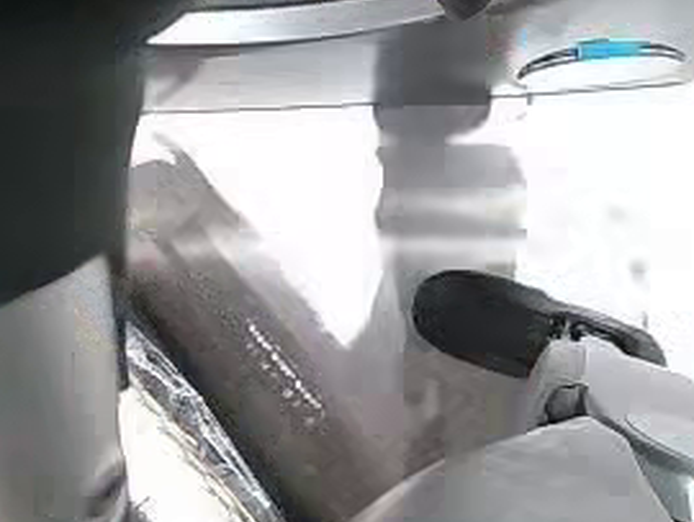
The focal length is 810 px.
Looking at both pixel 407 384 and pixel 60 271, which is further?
pixel 407 384

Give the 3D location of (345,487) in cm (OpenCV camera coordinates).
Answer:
(0.0, 17.4, 65.0)

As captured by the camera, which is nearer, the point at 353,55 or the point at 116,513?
the point at 116,513

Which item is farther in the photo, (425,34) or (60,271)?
(425,34)

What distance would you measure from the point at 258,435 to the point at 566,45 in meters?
0.383

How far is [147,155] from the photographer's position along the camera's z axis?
0.674 metres

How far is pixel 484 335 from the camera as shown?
576mm

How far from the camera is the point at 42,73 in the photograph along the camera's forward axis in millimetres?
62

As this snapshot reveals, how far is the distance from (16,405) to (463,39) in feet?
1.435

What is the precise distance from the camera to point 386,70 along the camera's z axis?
547 mm

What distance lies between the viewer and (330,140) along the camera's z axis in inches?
25.49

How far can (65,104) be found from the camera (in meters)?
0.065

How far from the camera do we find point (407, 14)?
397mm

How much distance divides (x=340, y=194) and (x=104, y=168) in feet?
1.895

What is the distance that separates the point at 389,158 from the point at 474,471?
430mm

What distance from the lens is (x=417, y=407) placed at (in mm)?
641

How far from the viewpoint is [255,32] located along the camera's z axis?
1.407 ft

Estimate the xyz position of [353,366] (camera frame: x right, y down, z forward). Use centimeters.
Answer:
(0.5, 8.2, 64.9)

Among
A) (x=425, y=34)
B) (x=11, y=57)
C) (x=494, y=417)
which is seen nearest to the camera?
(x=11, y=57)

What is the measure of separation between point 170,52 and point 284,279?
0.717 feet

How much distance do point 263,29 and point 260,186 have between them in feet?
0.794

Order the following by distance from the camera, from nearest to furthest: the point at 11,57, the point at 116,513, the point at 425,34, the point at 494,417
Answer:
the point at 11,57 → the point at 116,513 → the point at 425,34 → the point at 494,417

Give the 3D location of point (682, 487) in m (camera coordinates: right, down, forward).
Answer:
(0.115, 0.077, 0.285)
